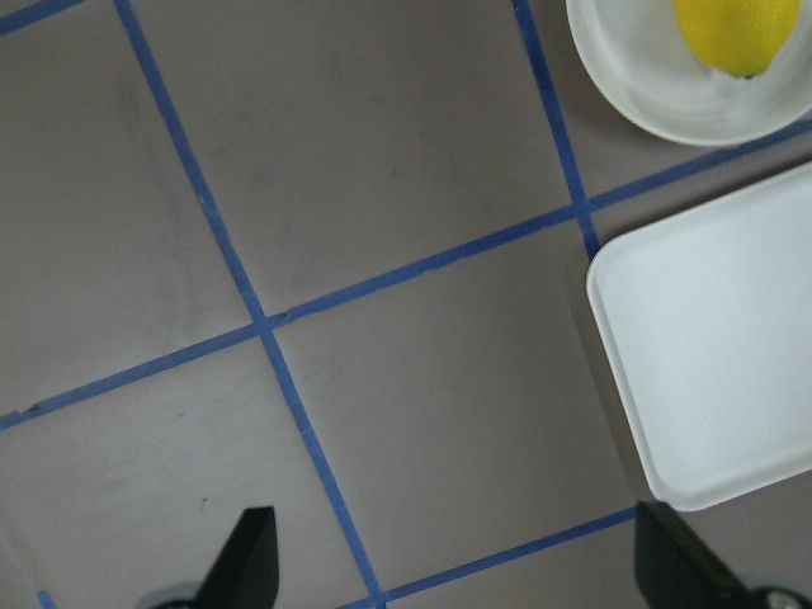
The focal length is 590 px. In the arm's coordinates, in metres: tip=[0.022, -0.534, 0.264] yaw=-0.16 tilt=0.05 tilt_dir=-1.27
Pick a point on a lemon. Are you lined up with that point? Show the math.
Lemon: at (737, 37)
Spot straight below the gripper: (416, 326)
Gap right in the picture ≈ 0.184 m
Gap up in the picture ≈ 0.174 m
Picture right, in the arm's axes = (cos(yaw), sin(yaw)) = (cos(-0.16), sin(-0.16)) = (0.987, -0.159)
Picture up, in the arm's axes = (-sin(yaw), cos(yaw)) = (0.159, 0.987)
Move = gap right × picture right + gap up × picture up = 0.184 × (0.987, -0.159) + 0.174 × (0.159, 0.987) = (0.209, 0.142) m
Target = tip + move = (0.022, -0.534) + (0.209, 0.142) = (0.231, -0.392) m
Length of the move = √(0.209² + 0.142²) = 0.253 m
Lined up (within 0.02 m)? 0.253 ≥ 0.02, so no
